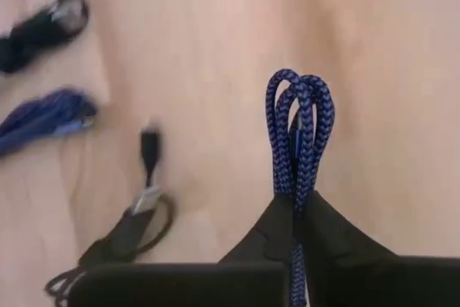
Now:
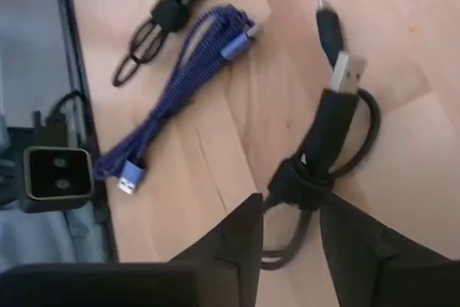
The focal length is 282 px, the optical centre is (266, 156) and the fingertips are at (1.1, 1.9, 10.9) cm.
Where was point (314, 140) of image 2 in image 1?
[117, 237]
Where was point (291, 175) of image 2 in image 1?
[97, 257]
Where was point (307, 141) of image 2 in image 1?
[112, 234]
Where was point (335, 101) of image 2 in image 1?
[133, 218]
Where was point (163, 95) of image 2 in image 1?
out of view
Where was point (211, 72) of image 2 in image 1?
[44, 136]
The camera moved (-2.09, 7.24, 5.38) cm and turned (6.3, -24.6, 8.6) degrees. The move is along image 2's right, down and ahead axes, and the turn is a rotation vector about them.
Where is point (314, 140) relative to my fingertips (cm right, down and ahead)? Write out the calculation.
In image 1: (117, 237)
Lens distortion: small
With the camera's turn undone = (117, 237) rotated by (-6.3, 24.6, -8.6) degrees = (261, 272)
Shift in y = 272 - 140 = 132 px
Pixels from centre = 272 - 156 = 116 px
Depth = (focal length × move down - pixels from centre × move ahead) / shift = (282 × 7.24 - 116 × 5.38) / 132 = (2041.68 - 624.08) / 132 = 1417.6 / 132 = 10.7 cm
Right of the camera = (x - centre x) × depth / focal length = (314 - 266) × 10.7 / 282 = 1.8 cm
Down from the camera = (y - centre y) × depth / focal length = (140 - 156) × 10.7 / 282 = -0.6 cm
From the fingertips = (right, down, depth) - fingertips = (1.8, -0.6, 10.7) - (1.1, 1.9, 10.9) = (0.7, -2.5, -0.2) cm
If I closed now, would that point be between the fingertips? no
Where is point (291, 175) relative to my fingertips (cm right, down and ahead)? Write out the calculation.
In image 1: (97, 257)
Lens distortion: small
With the camera's turn undone = (97, 257) rotated by (-6.3, 24.6, -8.6) degrees = (247, 291)
Shift in y = 291 - 175 = 116 px
Pixels from centre = 291 - 156 = 135 px
Depth = (focal length × move down - pixels from centre × move ahead) / shift = (282 × 7.24 - 135 × 5.38) / 116 = (2041.68 - 726.3) / 116 = 1315.38 / 116 = 11.3 cm
Right of the camera = (x - centre x) × depth / focal length = (291 - 266) × 11.3 / 282 = 1.0 cm
Down from the camera = (y - centre y) × depth / focal length = (175 - 156) × 11.3 / 282 = 0.8 cm
From the fingertips = (right, down, depth) - fingertips = (1.0, 0.8, 11.3) - (1.1, 1.9, 10.9) = (-0.1, -1.1, 0.4) cm
If I closed now, would that point be between the fingertips? maybe
